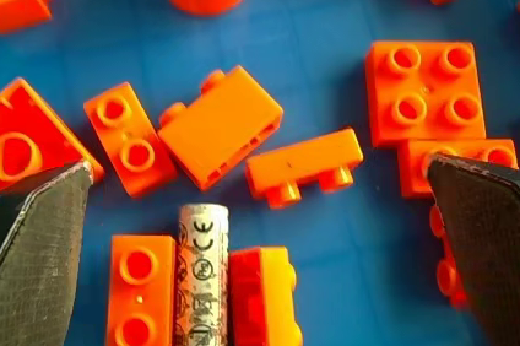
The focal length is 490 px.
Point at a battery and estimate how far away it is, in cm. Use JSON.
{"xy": [202, 298], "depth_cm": 12.2}
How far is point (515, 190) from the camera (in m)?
0.074
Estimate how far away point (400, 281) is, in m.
0.133
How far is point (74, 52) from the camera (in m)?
0.155
